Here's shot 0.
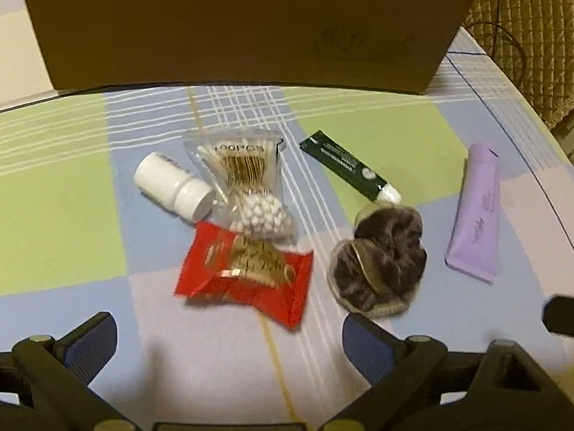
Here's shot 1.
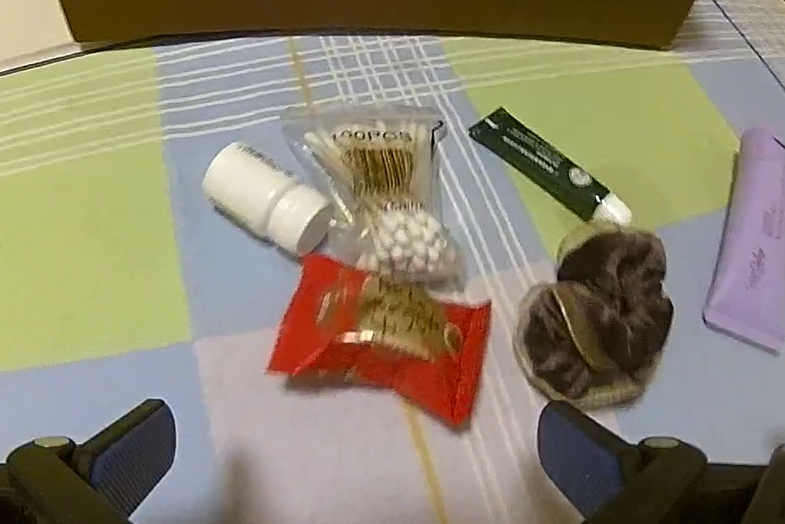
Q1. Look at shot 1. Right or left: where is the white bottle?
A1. left

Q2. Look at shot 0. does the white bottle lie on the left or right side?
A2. left

